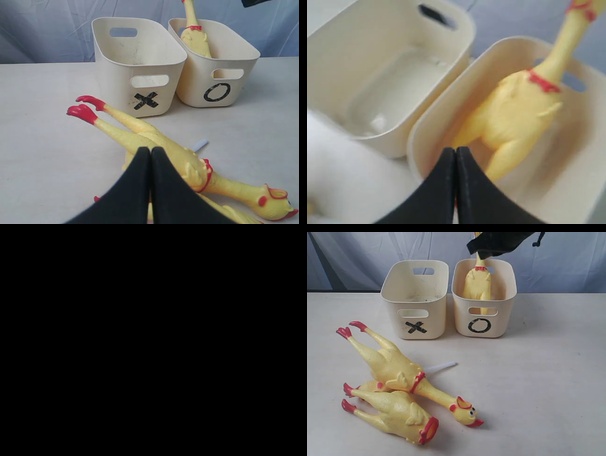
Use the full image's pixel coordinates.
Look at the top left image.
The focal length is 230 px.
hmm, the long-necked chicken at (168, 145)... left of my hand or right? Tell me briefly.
To reach the long-necked chicken at (168, 145), the hand has to go right.
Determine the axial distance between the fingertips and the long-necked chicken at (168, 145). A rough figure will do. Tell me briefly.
The approach depth from the fingertips to the long-necked chicken at (168, 145) is about 18 cm.
